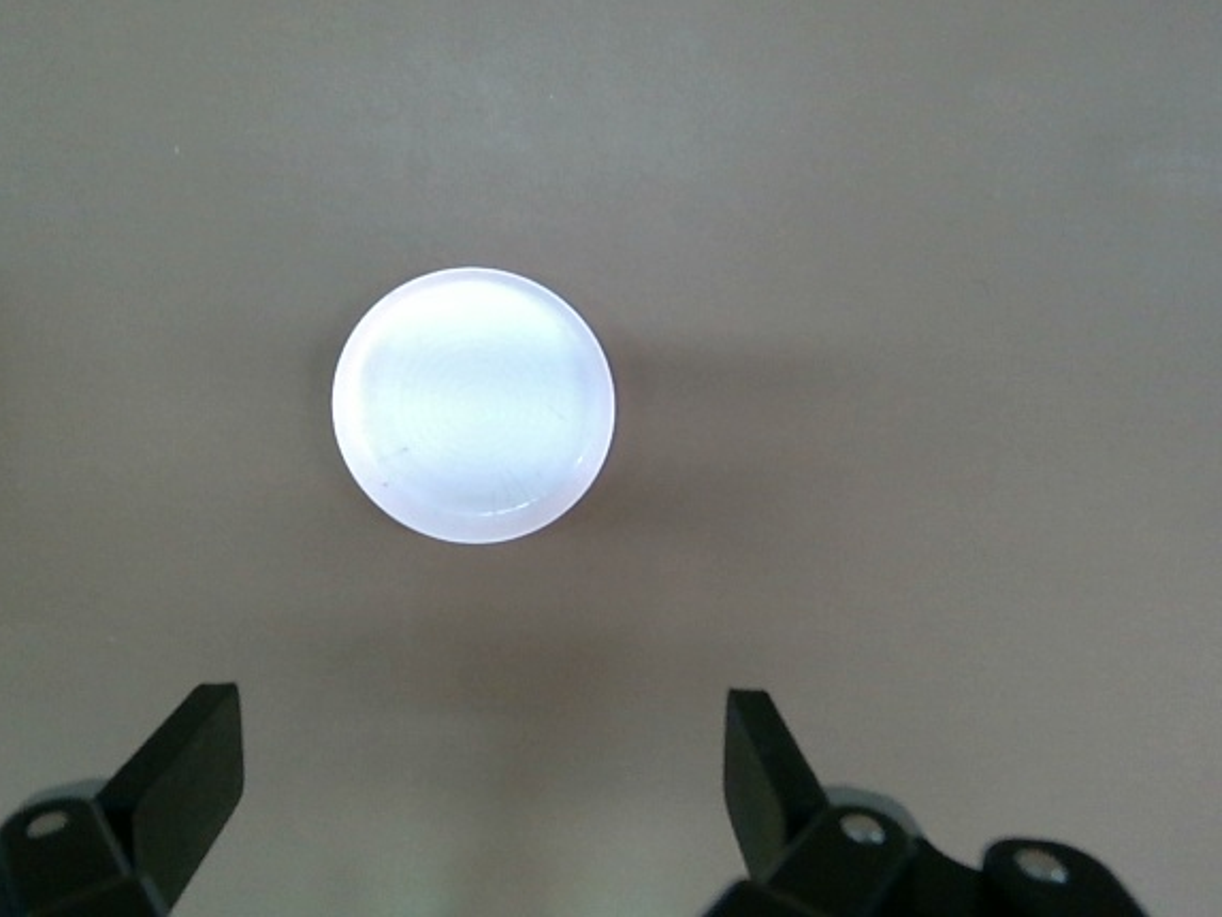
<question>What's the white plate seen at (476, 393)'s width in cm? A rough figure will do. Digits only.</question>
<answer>18</answer>
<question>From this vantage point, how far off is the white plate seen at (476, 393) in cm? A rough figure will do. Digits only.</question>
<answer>56</answer>
